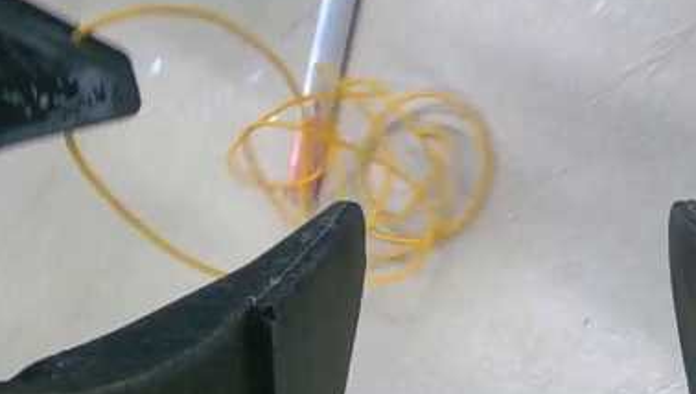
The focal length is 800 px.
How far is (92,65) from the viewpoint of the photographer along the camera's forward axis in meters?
0.203

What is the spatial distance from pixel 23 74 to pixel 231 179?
0.145m

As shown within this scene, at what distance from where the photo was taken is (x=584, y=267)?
0.832 feet

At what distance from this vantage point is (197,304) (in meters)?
0.101

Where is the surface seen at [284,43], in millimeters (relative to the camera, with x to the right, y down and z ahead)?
(-25, -64, 340)

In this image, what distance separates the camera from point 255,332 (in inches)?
3.74

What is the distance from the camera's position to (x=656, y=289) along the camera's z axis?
240 mm

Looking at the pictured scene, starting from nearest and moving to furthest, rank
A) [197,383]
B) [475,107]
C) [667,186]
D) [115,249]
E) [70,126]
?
[197,383] < [70,126] < [667,186] < [475,107] < [115,249]

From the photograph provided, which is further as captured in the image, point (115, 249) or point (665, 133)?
point (115, 249)

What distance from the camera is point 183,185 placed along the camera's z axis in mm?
352

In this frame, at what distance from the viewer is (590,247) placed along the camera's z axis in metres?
0.254

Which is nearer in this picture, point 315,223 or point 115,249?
point 315,223

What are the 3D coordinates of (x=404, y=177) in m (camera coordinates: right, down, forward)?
(0.021, -0.007, 0.297)

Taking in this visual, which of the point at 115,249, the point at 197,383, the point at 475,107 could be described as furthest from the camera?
the point at 115,249

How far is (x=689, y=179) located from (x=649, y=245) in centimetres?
2.5

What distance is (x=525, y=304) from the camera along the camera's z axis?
26.2cm

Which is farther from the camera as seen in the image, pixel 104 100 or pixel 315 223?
pixel 104 100

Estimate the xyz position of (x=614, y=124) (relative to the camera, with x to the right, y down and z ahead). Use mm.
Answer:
(89, -24, 257)

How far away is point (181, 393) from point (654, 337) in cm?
19.6

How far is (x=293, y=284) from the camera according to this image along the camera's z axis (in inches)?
4.21

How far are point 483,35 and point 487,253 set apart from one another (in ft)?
0.265

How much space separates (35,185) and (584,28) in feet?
0.852
